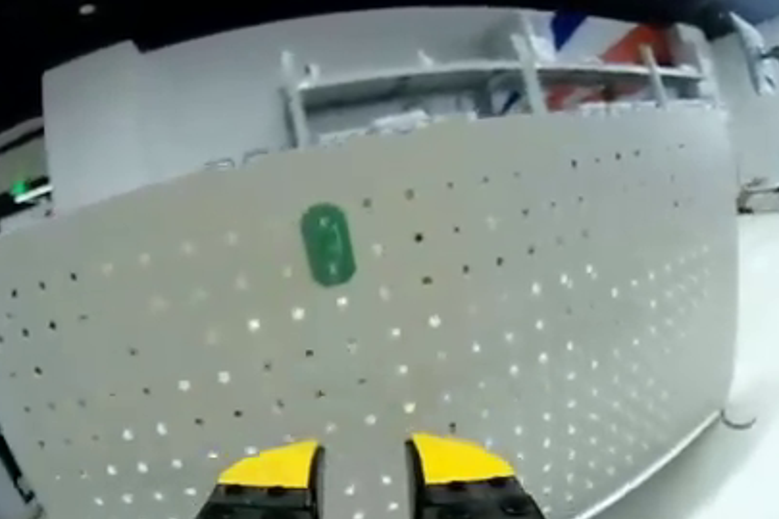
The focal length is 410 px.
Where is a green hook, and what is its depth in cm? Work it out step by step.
Pixel: (327, 245)
Edges: (319, 202), (336, 285)
Size in pixels = sqrt((336 - 319)^2 + (285 - 202)^2) = 85 px
Physical size ≈ 4.7 cm
Depth = focal length * physical size / size in pixels = 410 * 4.7 / 85 = 22.7 cm
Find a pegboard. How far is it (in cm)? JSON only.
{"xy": [545, 281], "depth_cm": 25.8}
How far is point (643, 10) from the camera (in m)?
2.91
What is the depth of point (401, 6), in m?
2.76
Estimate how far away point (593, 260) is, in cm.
26.6
